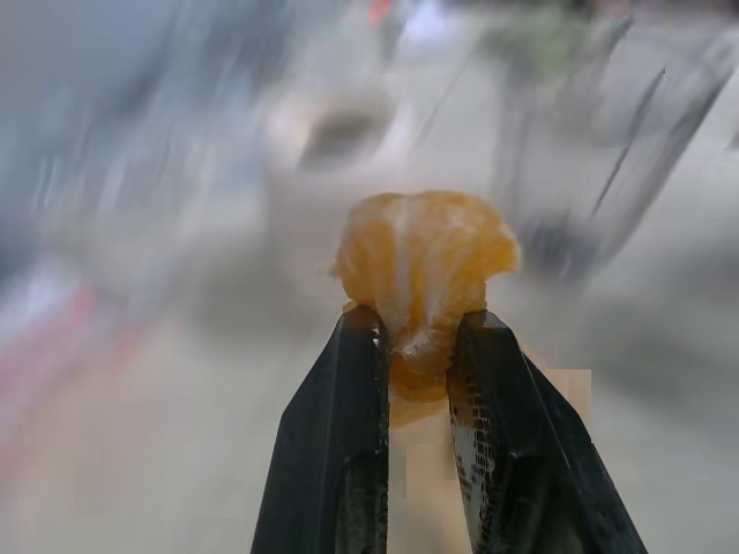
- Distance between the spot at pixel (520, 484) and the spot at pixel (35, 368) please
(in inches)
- 15.2 inches
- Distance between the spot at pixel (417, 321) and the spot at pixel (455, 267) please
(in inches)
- 0.5 inches
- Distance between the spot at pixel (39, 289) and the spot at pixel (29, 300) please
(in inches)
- 0.6 inches
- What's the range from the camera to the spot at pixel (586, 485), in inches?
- 2.3 inches
